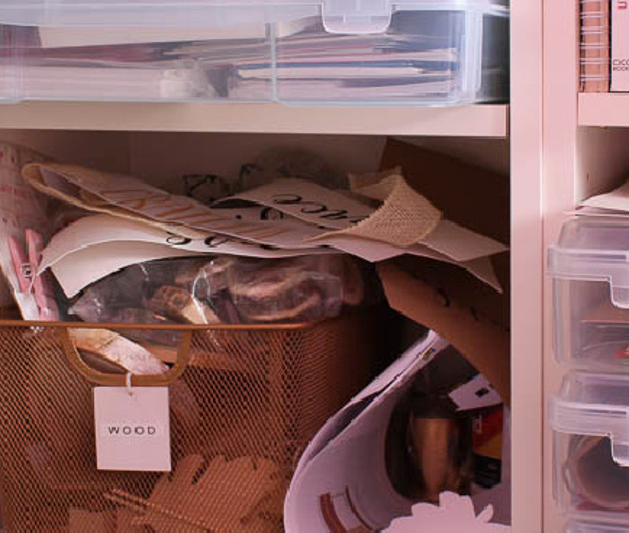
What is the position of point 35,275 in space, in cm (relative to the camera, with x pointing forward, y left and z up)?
(100, 21, -1)

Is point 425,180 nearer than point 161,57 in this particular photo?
No

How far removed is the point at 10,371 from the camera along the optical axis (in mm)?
999

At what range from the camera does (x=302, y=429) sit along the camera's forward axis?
3.13 feet

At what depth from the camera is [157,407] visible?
96cm

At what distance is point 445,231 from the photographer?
38.8 inches

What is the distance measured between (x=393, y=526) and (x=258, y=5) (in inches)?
16.0

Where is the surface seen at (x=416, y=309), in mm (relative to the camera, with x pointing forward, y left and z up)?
(939, -75, -31)

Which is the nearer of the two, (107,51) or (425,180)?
(107,51)

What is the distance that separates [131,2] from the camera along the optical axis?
83 centimetres

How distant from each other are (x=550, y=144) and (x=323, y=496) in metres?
0.32

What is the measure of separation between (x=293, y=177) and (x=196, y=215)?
195mm

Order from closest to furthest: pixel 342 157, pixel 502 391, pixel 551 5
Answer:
pixel 551 5, pixel 502 391, pixel 342 157

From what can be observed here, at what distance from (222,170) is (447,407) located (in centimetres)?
36

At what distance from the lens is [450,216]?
3.54 feet

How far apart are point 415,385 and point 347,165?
0.24m

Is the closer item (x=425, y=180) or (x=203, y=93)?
(x=203, y=93)

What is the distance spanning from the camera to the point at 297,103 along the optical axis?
827 mm

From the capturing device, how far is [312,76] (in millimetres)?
825

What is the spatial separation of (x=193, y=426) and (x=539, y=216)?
0.31 m

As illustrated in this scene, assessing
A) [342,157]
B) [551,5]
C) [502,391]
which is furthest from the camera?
[342,157]

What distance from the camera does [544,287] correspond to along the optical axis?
33.5 inches

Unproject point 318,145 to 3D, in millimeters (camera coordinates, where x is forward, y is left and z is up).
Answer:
(1234, -4, 117)
